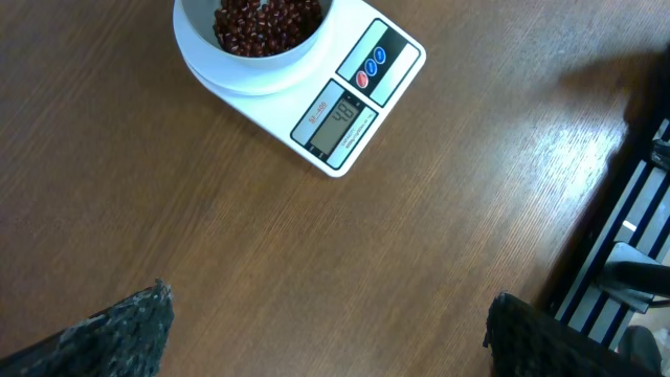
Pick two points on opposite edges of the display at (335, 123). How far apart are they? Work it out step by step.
True size ≈ 5.2 cm
Endpoints: (318, 149), (350, 104)
Size in pixels = √((350 - 318)² + (149 - 104)²) = 55 px
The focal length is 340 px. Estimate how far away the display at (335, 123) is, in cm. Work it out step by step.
Depth = focal length · true size / size in pixels = 340 · 5.2 / 55 = 32.1 cm
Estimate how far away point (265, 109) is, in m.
0.309
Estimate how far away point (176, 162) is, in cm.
33.0
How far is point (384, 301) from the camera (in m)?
0.320
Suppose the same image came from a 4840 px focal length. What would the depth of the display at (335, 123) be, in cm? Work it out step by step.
Depth = focal length · true size / size in pixels = 4840 · 5.2 / 55 = 457.6 cm
